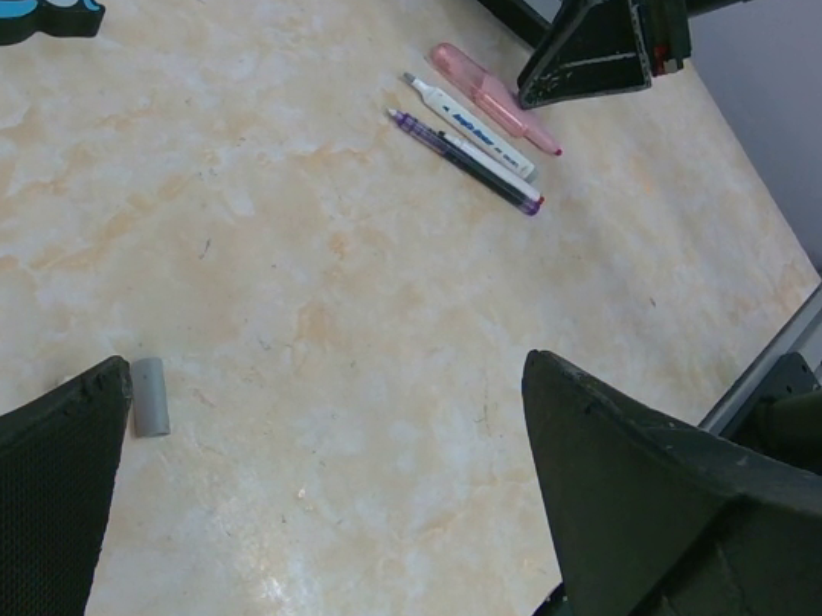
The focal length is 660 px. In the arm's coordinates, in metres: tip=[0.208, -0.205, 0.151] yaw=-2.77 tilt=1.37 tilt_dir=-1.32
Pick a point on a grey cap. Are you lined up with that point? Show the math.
Grey cap: at (153, 398)
Spot straight below the gripper: (157, 470)
Error right in the image ≈ -0.007 m
Error up in the image ≈ 0.025 m
Image right, in the arm's axes = (cos(yaw), sin(yaw)) = (cos(-2.77), sin(-2.77)) = (-0.932, -0.363)
Image up, in the arm's axes = (-sin(yaw), cos(yaw)) = (0.363, -0.932)
Move = error right * image right + error up * image up = -0.007 * (-0.932, -0.363) + 0.025 * (0.363, -0.932) = (0.016, -0.021) m
Goal = tip + move = (0.208, -0.205) + (0.016, -0.021) = (0.224, -0.226) m
Distance to move = sqrt(0.016^2 + (-0.021)^2) = 0.026 m
Lined up (within 0.02 m)? 0.026 >= 0.02, so no
